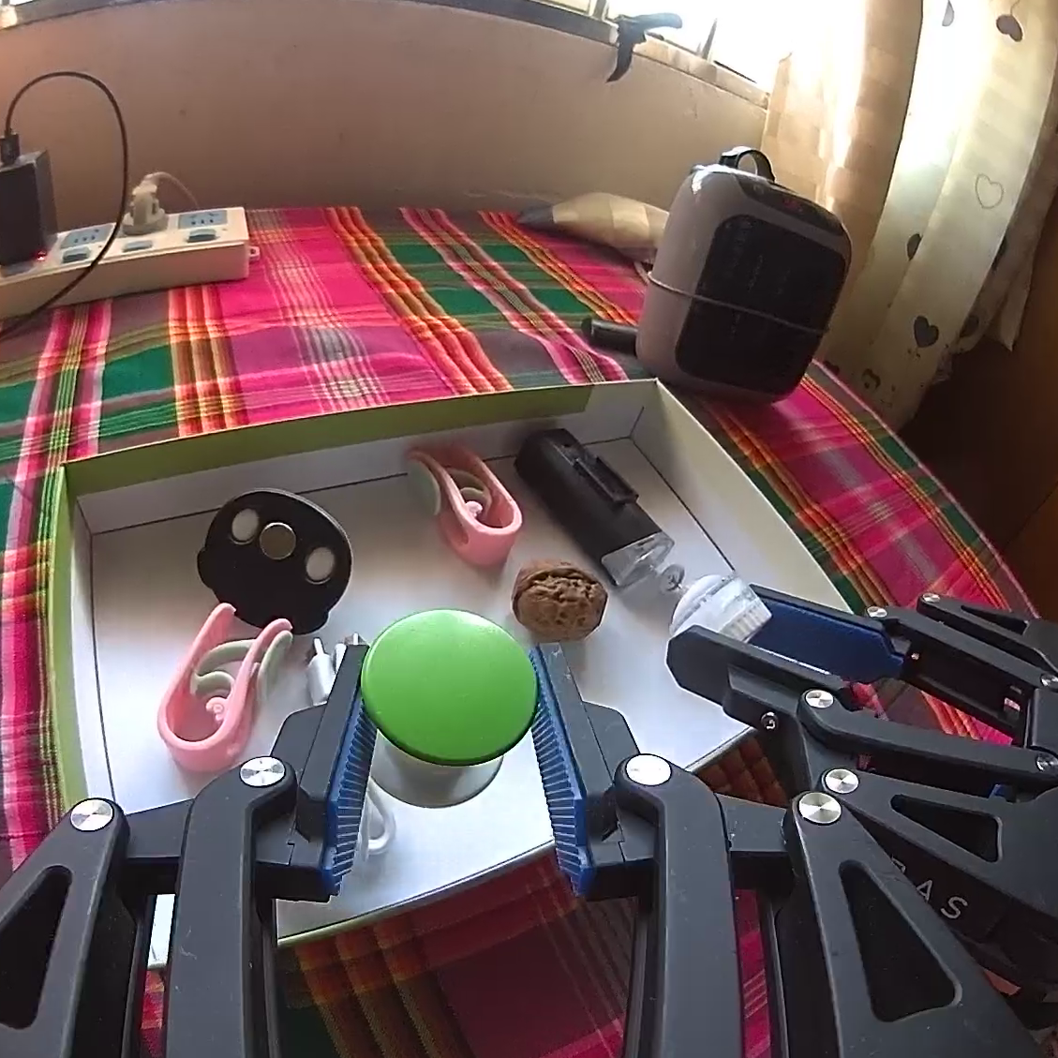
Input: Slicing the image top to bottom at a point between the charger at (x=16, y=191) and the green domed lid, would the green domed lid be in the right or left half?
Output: right
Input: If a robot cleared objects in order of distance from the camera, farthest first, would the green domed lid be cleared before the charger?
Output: no
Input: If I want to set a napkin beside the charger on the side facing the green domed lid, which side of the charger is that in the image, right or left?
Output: right
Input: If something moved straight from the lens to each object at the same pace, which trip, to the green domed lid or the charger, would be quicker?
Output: the green domed lid
